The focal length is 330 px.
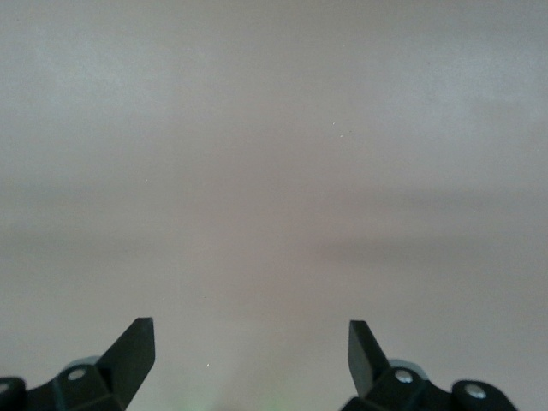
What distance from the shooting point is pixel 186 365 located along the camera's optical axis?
61.9cm

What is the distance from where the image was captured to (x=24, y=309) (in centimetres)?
58.7

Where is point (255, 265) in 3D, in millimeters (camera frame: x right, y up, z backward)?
(-35, -100, -570)

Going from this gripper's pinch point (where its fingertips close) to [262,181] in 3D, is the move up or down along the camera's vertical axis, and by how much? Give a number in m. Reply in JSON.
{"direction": "up", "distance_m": 0.100}

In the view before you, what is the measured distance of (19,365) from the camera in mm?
615

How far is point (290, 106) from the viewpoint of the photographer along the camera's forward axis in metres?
0.51

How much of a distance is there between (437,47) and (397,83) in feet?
0.24

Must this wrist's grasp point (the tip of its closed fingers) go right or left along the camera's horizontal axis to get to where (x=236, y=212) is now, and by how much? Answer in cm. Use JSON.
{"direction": "left", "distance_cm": 5.4}

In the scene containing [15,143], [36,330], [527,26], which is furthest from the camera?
[36,330]

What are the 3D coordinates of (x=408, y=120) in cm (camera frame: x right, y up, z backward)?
(20.6, 13.5, -51.3)

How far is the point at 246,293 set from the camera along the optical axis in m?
0.58

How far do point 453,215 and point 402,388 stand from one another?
52.3 centimetres

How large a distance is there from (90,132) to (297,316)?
0.46m

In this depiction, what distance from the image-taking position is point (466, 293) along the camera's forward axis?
586mm

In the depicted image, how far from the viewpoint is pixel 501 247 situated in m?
0.56

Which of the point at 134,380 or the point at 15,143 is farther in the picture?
the point at 15,143

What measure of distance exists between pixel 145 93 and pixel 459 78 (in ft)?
1.56

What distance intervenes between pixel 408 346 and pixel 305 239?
0.950 ft

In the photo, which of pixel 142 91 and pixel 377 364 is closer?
pixel 377 364

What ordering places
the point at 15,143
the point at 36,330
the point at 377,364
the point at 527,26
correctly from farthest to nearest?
the point at 36,330 > the point at 15,143 > the point at 527,26 > the point at 377,364

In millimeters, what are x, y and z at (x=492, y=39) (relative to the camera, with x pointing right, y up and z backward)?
(320, 247, -485)

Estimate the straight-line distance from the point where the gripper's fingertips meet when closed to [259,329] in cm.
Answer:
46.7

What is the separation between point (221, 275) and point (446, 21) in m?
0.53

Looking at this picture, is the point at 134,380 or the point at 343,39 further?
the point at 343,39

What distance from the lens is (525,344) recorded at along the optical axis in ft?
2.01

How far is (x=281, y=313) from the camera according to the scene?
594 mm

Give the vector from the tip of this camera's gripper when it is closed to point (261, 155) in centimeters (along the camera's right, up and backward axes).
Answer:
(-1.2, 14.1, -36.0)
